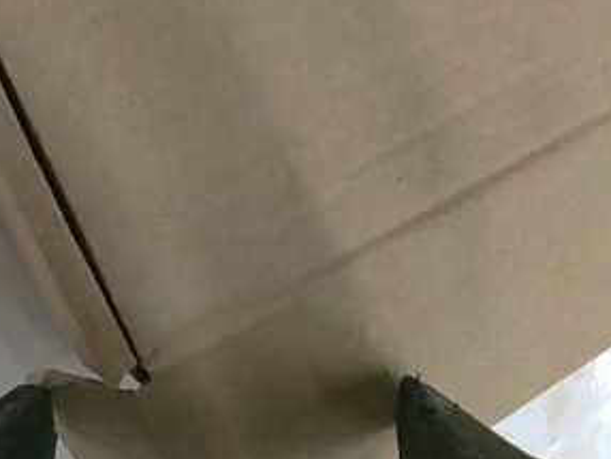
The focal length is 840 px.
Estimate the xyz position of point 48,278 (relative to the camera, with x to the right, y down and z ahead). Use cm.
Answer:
(-3.9, 0.7, 12.2)

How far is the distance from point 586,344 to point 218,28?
9.5 centimetres

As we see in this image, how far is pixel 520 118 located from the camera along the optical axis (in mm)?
151

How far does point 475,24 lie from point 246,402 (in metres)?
0.073

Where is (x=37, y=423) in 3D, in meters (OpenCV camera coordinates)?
(-0.044, 0.032, 0.130)

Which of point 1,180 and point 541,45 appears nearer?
point 1,180

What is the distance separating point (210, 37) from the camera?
4.87 inches

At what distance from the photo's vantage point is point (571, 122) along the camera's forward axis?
157 mm

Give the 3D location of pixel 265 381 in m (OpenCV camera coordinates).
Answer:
(-0.006, 0.024, 0.133)

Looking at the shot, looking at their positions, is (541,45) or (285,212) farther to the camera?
(541,45)

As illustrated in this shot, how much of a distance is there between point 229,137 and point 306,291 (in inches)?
1.09

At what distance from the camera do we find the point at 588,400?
0.235 metres

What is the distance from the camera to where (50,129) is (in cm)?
11.3

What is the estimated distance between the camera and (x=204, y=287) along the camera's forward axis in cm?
12.6

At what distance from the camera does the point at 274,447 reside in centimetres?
13.5

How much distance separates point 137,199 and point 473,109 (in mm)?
61

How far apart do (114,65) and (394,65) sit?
1.82 inches

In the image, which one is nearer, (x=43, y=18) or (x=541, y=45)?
(x=43, y=18)

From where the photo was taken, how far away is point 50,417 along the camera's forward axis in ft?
0.457

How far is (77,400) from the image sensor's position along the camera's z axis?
142 mm

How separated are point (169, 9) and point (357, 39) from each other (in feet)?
0.102
